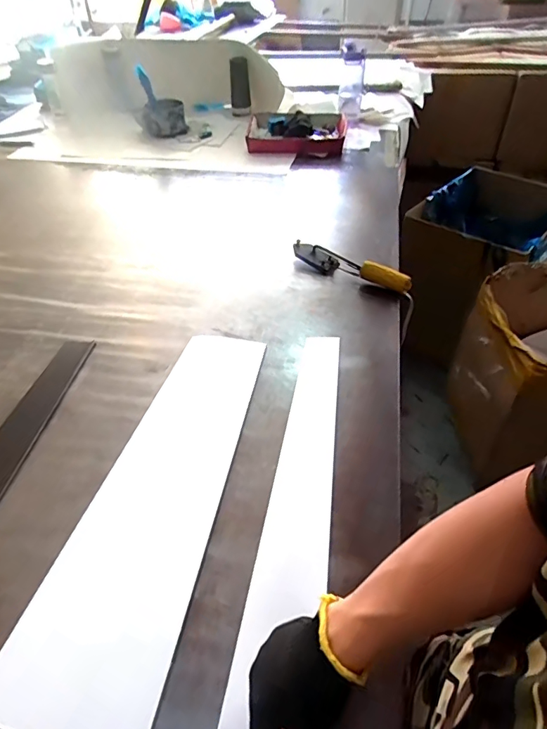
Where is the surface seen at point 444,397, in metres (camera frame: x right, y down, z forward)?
(0.621, 0.120, 1.695)

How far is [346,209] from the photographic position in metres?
1.206

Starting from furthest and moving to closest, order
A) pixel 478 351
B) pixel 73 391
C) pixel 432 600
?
pixel 478 351
pixel 73 391
pixel 432 600

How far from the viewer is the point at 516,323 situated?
1520 mm

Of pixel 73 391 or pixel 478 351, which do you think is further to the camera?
pixel 478 351

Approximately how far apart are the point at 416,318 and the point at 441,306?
93 millimetres

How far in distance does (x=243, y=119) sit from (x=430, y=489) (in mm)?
1482

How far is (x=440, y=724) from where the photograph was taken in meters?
0.465

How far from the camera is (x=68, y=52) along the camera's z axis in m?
1.672

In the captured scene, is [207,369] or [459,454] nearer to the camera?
[207,369]

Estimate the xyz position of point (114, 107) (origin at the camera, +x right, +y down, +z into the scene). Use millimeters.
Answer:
(-632, -1020, 1845)

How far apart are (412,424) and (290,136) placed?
1055 millimetres

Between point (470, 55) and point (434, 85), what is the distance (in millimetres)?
331

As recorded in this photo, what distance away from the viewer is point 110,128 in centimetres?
165.5

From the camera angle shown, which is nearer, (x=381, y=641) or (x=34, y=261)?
(x=381, y=641)

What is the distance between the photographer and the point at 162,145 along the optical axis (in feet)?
5.110

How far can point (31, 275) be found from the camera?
3.300ft

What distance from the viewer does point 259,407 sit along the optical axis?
2.442ft

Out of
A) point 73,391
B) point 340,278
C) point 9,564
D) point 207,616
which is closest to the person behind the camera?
point 207,616

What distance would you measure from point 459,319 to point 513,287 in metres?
0.246

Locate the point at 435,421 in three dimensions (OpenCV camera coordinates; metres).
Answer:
(0.579, 0.203, 1.671)

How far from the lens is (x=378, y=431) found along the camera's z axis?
2.345 feet

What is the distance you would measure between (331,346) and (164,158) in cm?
100.3
